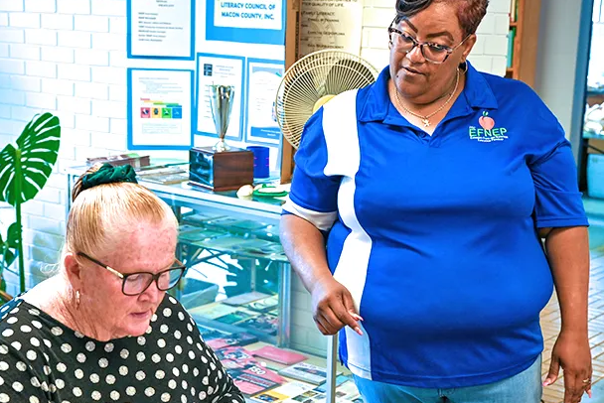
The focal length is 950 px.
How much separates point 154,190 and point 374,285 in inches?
75.0

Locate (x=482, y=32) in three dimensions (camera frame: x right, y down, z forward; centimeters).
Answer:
(72, -67, 379)

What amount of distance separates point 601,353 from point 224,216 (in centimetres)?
271

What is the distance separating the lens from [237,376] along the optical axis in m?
3.74

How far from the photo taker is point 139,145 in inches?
174

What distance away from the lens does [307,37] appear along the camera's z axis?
4.04m

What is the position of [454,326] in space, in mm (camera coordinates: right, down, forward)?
(346, 283, 2135)

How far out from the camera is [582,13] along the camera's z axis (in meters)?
8.16

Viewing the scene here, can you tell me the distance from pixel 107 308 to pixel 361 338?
0.71m

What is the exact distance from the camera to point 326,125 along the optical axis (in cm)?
234

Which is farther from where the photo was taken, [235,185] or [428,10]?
[235,185]

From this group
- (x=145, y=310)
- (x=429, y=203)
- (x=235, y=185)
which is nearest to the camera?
(x=145, y=310)

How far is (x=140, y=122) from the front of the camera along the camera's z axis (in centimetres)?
440

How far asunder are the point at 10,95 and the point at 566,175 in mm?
3903

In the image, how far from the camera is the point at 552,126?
229 centimetres

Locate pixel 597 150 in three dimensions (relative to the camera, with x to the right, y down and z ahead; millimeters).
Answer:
(3150, -549, 10024)

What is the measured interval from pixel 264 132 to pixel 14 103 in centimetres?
198

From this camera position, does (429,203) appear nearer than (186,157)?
Yes

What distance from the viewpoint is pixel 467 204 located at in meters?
2.13

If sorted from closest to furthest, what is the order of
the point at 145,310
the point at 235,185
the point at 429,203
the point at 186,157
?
the point at 145,310 → the point at 429,203 → the point at 235,185 → the point at 186,157

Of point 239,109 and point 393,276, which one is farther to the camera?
point 239,109

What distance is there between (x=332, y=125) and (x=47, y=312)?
869 mm

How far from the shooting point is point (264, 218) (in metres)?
3.56
